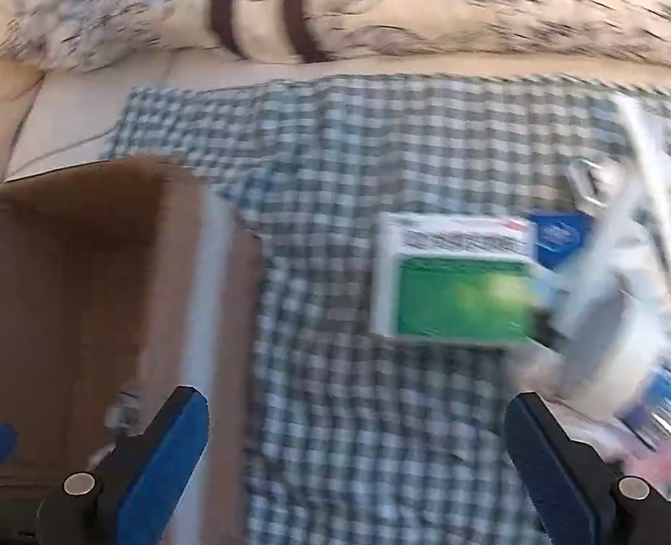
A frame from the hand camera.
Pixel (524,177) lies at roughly 334 mm from the camera.
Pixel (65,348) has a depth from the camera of 371 mm.
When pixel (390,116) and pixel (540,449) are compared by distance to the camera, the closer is pixel (540,449).
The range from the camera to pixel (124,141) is 479 mm.
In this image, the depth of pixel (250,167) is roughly 415 mm.
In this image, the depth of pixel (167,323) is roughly 235 mm.
